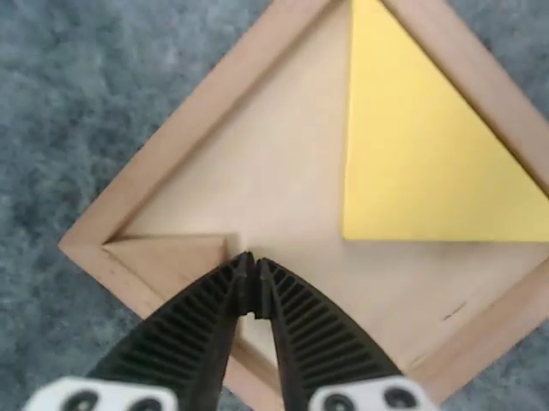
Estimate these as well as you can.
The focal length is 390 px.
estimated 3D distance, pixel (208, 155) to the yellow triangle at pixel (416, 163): 63 mm
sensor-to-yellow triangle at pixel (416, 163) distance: 116 mm
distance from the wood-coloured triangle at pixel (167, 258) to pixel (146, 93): 51 mm
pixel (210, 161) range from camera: 120 mm
